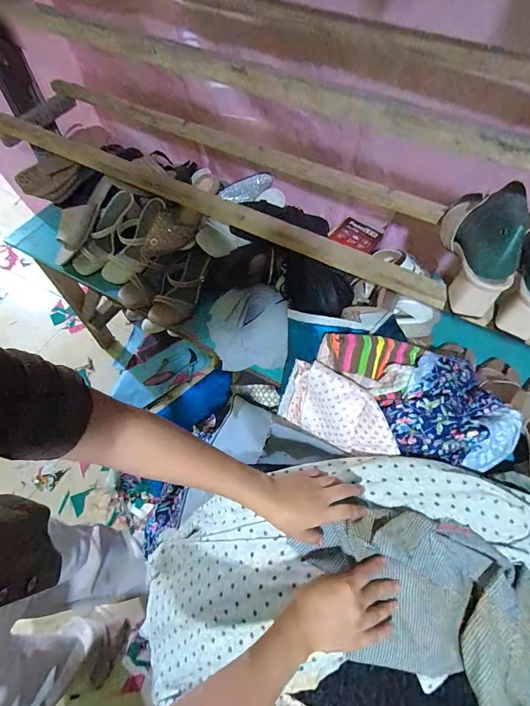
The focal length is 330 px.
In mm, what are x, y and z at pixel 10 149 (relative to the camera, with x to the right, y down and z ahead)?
(-564, -451, 742)

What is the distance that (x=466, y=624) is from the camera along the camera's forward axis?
17.30 inches

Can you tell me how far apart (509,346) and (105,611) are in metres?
1.265

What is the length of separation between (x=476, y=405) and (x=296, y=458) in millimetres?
309

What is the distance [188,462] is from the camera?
374mm

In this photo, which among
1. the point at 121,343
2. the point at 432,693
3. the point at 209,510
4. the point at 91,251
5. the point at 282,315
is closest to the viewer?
the point at 432,693

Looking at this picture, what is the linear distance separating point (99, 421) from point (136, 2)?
0.729 meters

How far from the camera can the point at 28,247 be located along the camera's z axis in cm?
88.1

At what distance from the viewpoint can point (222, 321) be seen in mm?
693

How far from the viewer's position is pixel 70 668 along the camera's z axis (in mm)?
783

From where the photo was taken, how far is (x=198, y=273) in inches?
29.60

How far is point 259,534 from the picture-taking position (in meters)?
0.504

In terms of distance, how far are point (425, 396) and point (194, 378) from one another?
966mm

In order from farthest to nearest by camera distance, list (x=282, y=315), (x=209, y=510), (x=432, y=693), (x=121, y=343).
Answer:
(x=121, y=343) → (x=282, y=315) → (x=209, y=510) → (x=432, y=693)

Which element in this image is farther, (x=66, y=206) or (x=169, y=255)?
(x=66, y=206)

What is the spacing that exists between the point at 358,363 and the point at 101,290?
0.620 meters

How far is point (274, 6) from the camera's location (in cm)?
50.8

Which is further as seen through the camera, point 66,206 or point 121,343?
point 121,343

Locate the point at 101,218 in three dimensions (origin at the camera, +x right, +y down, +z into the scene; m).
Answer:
(-0.417, -0.342, 0.851)

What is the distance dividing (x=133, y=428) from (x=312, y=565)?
320 mm

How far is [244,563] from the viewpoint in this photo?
0.493 m

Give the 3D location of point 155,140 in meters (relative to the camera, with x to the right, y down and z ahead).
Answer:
(-0.273, -0.527, 0.828)

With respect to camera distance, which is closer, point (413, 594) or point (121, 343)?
point (413, 594)
